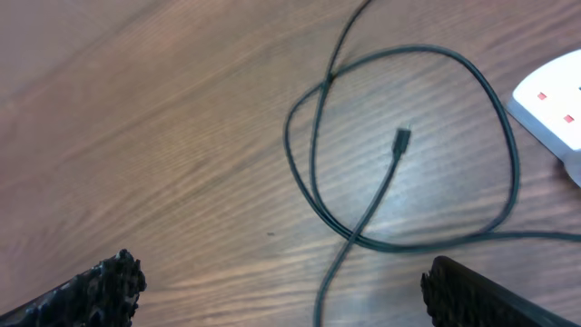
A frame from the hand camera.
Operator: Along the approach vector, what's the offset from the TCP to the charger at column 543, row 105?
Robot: ~5.3 inches
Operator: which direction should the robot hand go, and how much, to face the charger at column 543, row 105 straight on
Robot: Right 7.1 inches, up 0.9 inches
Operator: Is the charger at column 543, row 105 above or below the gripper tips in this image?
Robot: Above
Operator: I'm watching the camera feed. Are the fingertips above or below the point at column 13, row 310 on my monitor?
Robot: Above
